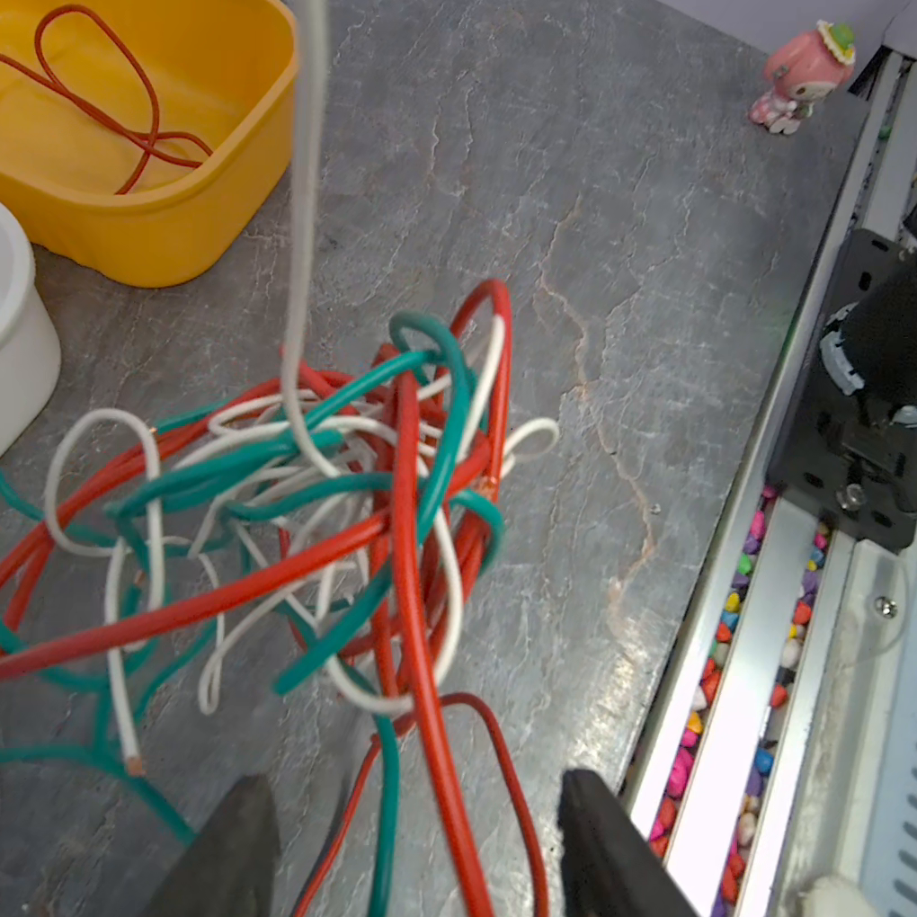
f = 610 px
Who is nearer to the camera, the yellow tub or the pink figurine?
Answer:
Of the yellow tub and the pink figurine, the lower depth value goes to the yellow tub.
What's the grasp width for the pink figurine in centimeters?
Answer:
From the image, the width of the pink figurine is estimated at 4.2 cm.
